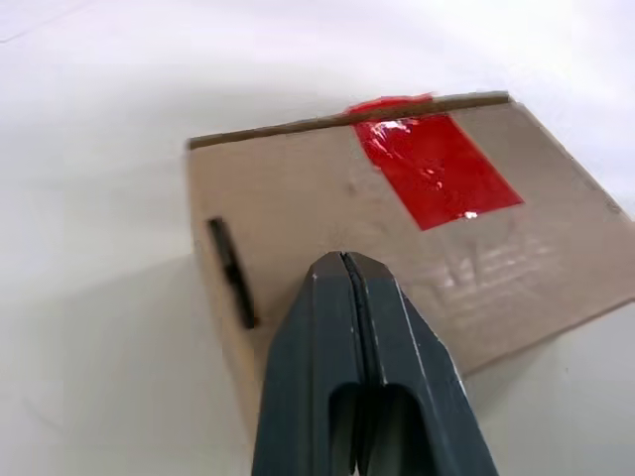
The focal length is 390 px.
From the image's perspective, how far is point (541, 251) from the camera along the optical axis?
11.5 centimetres

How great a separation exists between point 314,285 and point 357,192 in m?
0.051

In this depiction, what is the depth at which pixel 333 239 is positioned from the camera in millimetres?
109

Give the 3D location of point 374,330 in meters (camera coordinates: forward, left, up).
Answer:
(0.064, -0.009, -0.015)

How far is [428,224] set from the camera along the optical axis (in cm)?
11.5

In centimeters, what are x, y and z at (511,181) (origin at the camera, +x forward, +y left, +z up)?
(13.0, -6.5, 1.9)

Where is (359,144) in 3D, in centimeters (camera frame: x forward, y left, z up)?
(12.8, -1.4, 3.1)

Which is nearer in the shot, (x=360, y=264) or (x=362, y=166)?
(x=360, y=264)

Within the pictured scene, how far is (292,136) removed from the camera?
4.93 inches

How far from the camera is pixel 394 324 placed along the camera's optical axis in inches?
2.56

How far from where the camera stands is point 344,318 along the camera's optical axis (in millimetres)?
65

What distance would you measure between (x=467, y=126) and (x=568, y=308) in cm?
7.2

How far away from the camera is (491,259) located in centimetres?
11.1

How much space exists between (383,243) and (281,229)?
29mm

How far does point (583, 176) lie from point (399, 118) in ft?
0.224

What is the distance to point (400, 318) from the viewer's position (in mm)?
66

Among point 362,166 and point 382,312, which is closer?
point 382,312

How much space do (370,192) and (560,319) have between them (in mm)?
62

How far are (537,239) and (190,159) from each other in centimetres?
10.6

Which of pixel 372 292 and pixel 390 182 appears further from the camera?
pixel 390 182

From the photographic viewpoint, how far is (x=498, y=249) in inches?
4.46
